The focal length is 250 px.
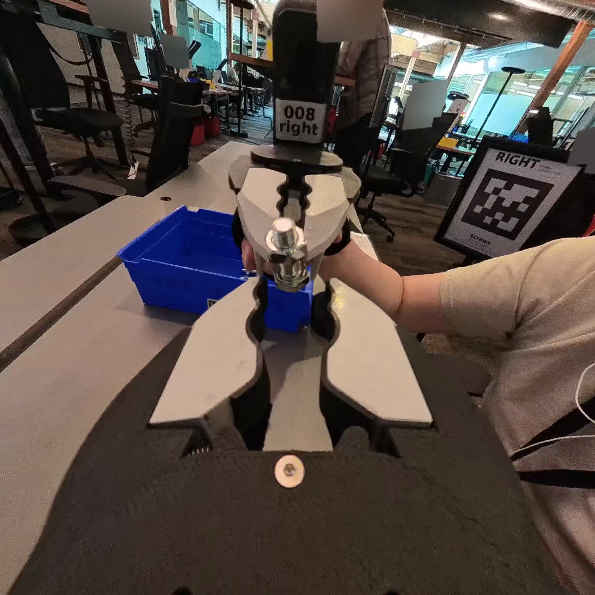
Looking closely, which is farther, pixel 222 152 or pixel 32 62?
pixel 32 62

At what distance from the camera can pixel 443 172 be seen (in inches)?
152.44

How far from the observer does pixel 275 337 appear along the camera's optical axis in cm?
42.3

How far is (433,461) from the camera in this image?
0.180 ft

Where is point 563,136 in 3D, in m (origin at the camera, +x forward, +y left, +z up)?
(4.040, -4.310, 2.605)

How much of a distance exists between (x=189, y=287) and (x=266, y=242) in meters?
0.31

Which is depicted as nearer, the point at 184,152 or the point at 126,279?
the point at 126,279

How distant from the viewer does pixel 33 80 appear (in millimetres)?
1846

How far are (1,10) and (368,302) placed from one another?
3164 millimetres

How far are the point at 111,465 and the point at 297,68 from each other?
22.9 cm

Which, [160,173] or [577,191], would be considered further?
[160,173]

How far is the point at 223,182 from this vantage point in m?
1.05

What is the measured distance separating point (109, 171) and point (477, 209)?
3077 mm

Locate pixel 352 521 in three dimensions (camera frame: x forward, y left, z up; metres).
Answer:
(0.044, -0.010, -0.039)

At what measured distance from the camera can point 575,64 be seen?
4.52m

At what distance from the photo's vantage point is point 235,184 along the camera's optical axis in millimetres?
150

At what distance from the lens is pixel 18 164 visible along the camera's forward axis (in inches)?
55.04

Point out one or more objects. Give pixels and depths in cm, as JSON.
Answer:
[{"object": "silver bolt", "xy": [287, 257], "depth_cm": 10.8}, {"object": "grey table", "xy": [80, 338], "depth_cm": 35.6}, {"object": "blue bin", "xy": [199, 257], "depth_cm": 55.4}]
